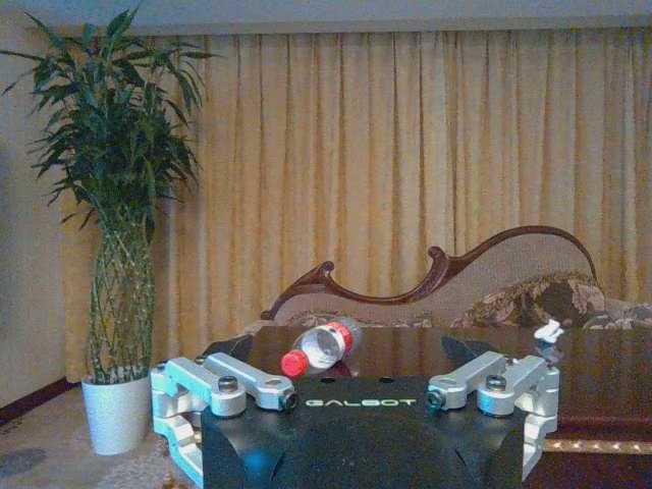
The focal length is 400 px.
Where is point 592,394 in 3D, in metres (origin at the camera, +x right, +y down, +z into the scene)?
(0.345, 0.190, 0.518)

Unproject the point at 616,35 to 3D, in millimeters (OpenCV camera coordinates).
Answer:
(1845, -1369, 2545)

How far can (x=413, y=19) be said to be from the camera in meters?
2.345

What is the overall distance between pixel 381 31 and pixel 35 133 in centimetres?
221.4

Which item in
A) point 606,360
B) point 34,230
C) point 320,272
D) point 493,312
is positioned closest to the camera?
point 606,360

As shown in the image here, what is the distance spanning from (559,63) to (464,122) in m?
0.720

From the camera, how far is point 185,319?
8.717 ft

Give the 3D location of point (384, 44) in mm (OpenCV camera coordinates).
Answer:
(365, -1321, 2568)

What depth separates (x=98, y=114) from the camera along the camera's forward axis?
180.7 centimetres

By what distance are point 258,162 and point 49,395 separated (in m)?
1.987

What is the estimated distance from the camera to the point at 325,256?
8.509ft

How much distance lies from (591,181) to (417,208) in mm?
1132

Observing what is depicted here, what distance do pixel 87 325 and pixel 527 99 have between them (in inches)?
127.72

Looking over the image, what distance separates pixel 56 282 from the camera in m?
2.596

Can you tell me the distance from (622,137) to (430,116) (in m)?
1.234

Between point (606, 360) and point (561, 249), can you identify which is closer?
point (606, 360)

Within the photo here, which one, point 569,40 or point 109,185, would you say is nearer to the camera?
point 109,185

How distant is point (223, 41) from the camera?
8.559 ft

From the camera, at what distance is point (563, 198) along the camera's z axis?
8.359ft

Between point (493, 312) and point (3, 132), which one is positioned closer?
point (493, 312)

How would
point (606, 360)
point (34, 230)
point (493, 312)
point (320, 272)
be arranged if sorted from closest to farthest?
point (606, 360), point (493, 312), point (320, 272), point (34, 230)

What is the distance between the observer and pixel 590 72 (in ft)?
8.349

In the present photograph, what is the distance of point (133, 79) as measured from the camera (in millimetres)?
2021
